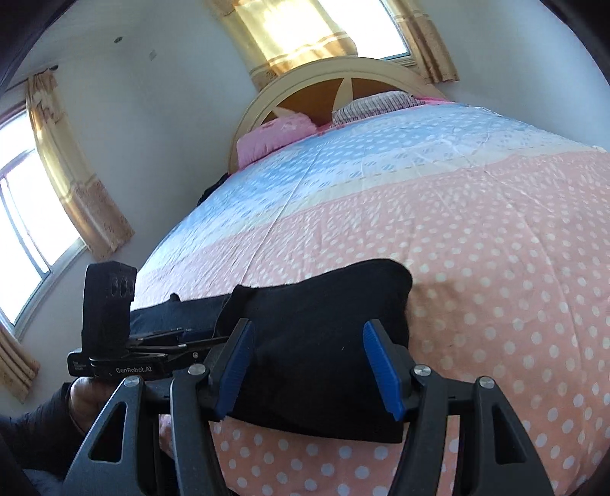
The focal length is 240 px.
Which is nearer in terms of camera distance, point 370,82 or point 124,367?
point 124,367

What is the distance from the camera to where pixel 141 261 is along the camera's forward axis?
148.8cm

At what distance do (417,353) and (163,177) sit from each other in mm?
2369

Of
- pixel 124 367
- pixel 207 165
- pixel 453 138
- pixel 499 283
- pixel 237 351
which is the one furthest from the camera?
pixel 207 165

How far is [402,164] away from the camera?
44.0 cm

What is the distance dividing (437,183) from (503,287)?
0.784ft

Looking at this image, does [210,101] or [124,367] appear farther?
[210,101]

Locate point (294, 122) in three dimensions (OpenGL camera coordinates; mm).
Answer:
(-83, 922, -1341)

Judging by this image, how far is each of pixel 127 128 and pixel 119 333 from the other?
232.9 cm

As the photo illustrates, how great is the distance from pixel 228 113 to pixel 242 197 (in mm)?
1459

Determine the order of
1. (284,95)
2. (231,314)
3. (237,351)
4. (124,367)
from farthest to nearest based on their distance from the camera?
(284,95) > (231,314) > (124,367) > (237,351)

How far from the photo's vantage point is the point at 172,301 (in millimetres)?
373

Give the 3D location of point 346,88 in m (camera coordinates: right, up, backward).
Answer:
(0.294, 1.308, -1.388)

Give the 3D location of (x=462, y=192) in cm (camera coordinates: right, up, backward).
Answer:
(22.0, 9.9, -26.9)

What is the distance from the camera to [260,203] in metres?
0.622

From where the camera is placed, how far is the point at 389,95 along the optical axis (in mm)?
1151

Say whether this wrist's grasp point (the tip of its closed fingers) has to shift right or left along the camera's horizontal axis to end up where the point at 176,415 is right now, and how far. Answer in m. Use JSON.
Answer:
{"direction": "left", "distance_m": 0.038}

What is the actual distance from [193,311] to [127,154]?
2.057m

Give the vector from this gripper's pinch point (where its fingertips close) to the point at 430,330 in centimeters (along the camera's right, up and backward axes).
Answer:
(9.2, -1.5, -2.5)

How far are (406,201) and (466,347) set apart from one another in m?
0.240

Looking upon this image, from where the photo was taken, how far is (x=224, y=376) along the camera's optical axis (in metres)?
0.071

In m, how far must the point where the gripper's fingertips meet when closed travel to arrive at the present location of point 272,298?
0.102

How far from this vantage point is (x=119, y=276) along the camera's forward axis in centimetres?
17.6

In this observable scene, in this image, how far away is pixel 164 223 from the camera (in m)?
1.764

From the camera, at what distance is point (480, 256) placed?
0.571ft

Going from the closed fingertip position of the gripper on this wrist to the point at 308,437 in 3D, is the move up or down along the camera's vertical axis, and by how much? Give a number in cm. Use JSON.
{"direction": "down", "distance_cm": 9.5}

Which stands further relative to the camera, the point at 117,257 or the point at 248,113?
the point at 248,113
